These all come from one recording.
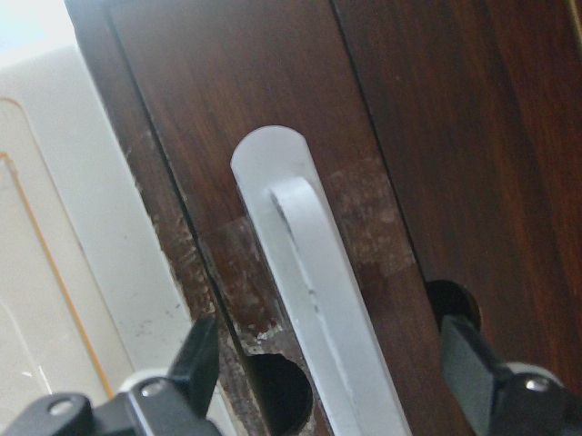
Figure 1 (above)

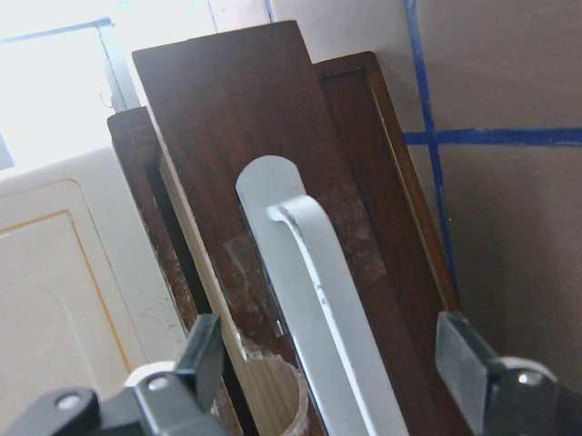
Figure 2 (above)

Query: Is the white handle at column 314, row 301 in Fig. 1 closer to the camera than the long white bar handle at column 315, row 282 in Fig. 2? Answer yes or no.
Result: yes
